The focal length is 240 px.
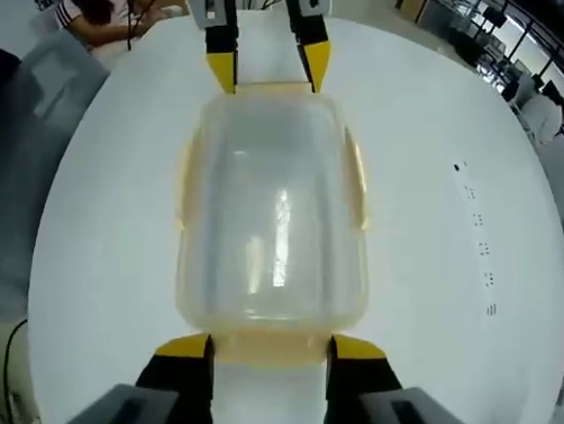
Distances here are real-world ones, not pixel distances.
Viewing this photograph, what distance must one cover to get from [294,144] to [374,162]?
112 mm

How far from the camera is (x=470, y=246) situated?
0.236 meters

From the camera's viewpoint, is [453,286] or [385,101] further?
[385,101]

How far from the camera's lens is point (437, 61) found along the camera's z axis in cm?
46.9

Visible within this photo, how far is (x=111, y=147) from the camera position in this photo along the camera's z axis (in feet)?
0.773

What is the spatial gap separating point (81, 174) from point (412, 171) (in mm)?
424

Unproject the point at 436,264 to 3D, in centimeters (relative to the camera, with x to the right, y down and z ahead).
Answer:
(17.5, 5.7, 22.1)

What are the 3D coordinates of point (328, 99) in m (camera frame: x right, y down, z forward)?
(0.066, -0.157, 0.299)

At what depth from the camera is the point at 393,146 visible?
0.279 meters

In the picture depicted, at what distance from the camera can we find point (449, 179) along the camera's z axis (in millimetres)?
273

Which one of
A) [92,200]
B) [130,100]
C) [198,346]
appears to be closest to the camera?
[198,346]

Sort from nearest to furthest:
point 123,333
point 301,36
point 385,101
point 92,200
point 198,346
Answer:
point 198,346, point 301,36, point 123,333, point 92,200, point 385,101

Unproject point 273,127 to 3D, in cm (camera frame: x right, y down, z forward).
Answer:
(-0.7, -7.8, 20.9)

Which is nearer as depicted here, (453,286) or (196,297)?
(196,297)

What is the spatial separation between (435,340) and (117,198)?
37.8cm

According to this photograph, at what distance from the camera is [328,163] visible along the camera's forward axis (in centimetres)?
20.9

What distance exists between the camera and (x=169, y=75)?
11.74 inches

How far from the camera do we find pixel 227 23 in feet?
0.418

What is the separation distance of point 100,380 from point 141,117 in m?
0.321

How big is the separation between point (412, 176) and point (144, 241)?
31.3 cm

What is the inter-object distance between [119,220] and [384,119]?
1.177 feet

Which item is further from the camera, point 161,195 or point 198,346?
point 161,195

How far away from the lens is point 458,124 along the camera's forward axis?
0.339 m
